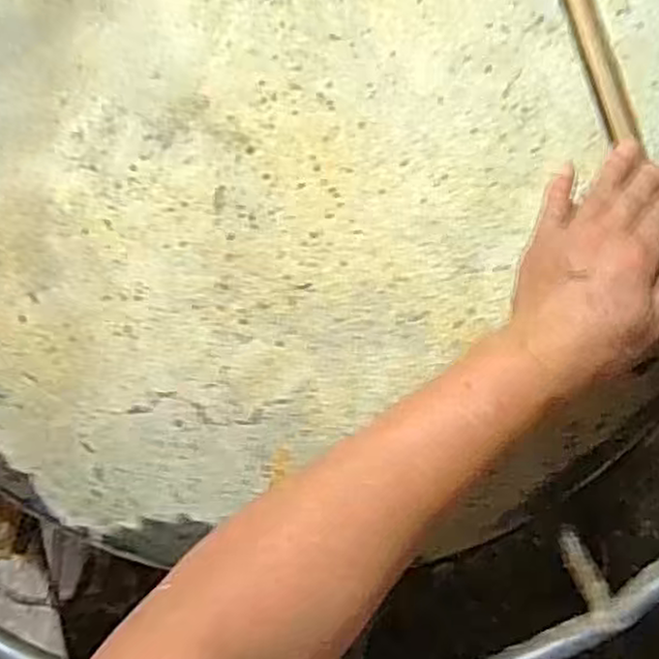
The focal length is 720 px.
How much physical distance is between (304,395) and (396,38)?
0.247 metres

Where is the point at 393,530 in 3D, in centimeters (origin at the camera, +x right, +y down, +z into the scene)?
(3.1, 9.0, 32.1)

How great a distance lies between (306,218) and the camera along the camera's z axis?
0.481 m

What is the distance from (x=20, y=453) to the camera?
0.504 metres

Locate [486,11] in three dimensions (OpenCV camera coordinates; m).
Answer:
(0.110, -0.218, 0.478)

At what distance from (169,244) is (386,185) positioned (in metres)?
0.147

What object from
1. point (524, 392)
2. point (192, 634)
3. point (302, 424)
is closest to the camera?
point (192, 634)

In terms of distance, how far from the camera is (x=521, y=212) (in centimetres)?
45.4

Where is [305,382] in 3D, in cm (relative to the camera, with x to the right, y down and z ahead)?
(-1.1, 3.3, 46.8)

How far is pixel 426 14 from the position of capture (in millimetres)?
485

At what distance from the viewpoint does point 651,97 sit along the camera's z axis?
17.67 inches

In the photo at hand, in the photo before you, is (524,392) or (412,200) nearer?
(524,392)

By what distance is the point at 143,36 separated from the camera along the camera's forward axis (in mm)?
521

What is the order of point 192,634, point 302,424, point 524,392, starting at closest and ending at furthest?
1. point 192,634
2. point 524,392
3. point 302,424

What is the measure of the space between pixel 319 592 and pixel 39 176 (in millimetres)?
360

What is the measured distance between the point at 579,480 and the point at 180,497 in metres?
0.254

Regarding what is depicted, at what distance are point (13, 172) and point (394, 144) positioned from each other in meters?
0.258

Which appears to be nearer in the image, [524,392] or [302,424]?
[524,392]

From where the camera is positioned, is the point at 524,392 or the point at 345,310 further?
the point at 345,310

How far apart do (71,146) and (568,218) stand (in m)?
0.335

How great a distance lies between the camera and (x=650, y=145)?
44.4cm

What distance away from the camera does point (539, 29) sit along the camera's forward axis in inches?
18.40

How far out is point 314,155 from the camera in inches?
19.11
